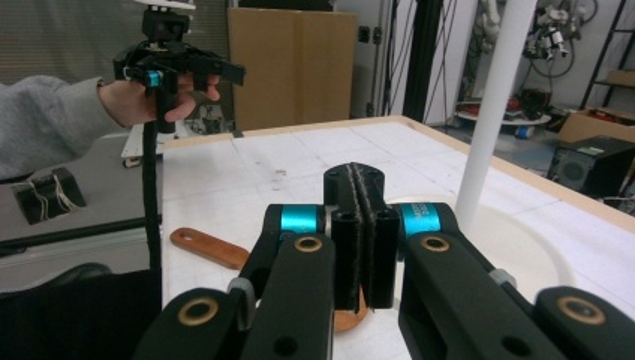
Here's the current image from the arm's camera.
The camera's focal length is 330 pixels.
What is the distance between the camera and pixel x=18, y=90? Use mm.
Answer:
360 mm
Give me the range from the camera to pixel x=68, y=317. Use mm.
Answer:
337 mm
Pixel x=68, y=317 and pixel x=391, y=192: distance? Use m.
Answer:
0.40 m
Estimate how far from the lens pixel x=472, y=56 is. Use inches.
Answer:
113 in
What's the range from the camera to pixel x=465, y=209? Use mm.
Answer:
307 mm
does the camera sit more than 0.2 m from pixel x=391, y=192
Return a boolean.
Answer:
True
